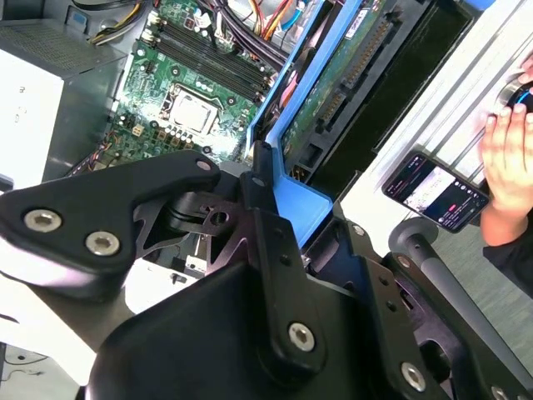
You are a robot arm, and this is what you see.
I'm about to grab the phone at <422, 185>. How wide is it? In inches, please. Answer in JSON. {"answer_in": 3.0}
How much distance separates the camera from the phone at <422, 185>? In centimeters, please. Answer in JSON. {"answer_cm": 48.3}
